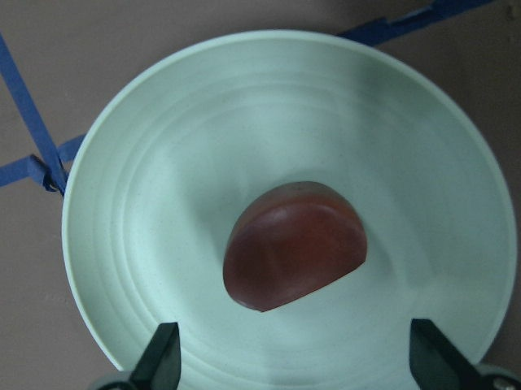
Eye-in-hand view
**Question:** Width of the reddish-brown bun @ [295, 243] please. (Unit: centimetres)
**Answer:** approximately 6.0 centimetres

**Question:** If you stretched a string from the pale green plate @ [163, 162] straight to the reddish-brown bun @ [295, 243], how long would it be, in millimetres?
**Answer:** approximately 78 millimetres

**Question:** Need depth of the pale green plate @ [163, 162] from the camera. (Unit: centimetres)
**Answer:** approximately 18.3 centimetres

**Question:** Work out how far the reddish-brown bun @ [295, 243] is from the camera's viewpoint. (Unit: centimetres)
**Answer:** approximately 14.8 centimetres

